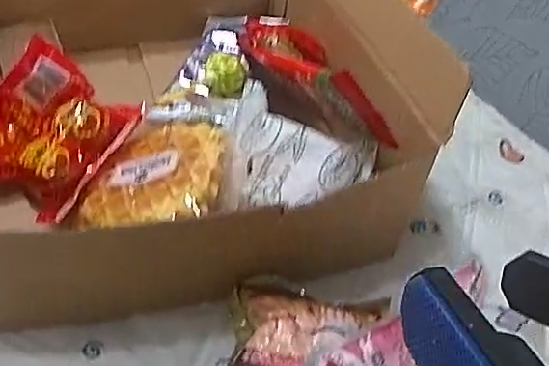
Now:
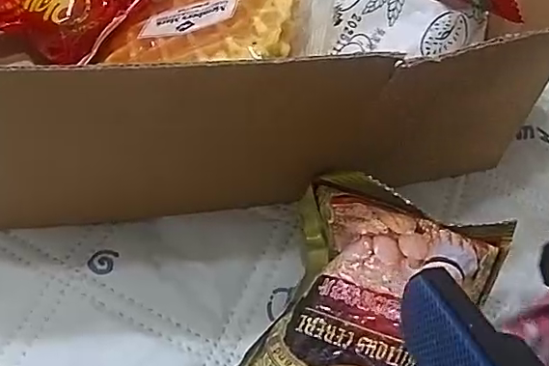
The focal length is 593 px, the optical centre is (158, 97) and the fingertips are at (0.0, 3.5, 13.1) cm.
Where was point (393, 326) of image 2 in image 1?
out of view
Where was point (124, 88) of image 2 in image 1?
[99, 240]
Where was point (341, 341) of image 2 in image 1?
out of view
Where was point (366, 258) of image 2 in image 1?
[273, 333]
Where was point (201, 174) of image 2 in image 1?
[157, 285]
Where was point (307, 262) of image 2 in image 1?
[237, 339]
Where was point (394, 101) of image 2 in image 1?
[290, 228]
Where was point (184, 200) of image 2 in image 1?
[147, 302]
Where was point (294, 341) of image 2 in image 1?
out of view
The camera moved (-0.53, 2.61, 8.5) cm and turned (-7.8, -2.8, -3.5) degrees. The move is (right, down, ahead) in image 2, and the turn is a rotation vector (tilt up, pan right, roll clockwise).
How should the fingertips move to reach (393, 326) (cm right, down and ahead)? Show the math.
Same point in image 1: out of view, so can't triangulate
Estimated depth ≈ 15.5 cm
Right of the camera ≈ 6.9 cm
Down from the camera ≈ 6.7 cm
Offset = (right, down, depth) - fingertips = (6.9, 6.7, 15.5) - (0.0, 3.5, 13.1) = (6.9, 3.2, 2.4) cm
Is that point where the fingertips would close? no
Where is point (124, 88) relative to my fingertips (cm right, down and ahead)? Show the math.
Same point in image 1: (99, 240)
Lens distortion: small
With the camera's turn undone = (99, 240) rotated by (7.8, 2.8, 3.5) degrees = (123, 154)
Parallax in y = 154 - 88 = 66 px
Pixels from centre = 154 - 97 = 57 px
Depth = (focal length · move down - pixels from centre · move ahead) / parallax = (593 · 2.61 - 57 · 8.5) / 66 = (1547.73 - 484.5) / 66 = 1063.23 / 66 = 16.1 cm
Right of the camera = (x - centre x) · depth / focal length = (124 - 158) · 16.1 / 593 = -0.9 cm
Down from the camera = (y - centre y) · depth / focal length = (88 - 97) · 16.1 / 593 = -0.2 cm
Offset = (right, down, depth) - fingertips = (-0.9, -0.2, 16.1) - (0.0, 3.5, 13.1) = (-0.9, -3.7, 3.0) cm
Is that point where the fingertips would close? no
